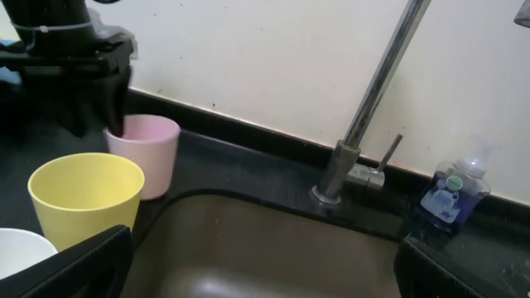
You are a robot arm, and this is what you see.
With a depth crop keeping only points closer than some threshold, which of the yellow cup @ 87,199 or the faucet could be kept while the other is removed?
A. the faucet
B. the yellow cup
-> B. the yellow cup
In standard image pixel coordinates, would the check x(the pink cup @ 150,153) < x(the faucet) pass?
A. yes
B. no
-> A. yes
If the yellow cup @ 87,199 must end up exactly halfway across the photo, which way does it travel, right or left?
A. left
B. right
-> B. right
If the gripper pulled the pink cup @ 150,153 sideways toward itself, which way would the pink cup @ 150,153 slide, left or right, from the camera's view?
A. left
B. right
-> B. right
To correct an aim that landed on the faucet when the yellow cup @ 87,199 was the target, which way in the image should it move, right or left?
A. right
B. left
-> B. left
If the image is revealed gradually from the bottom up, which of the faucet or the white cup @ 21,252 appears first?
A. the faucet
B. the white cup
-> B. the white cup
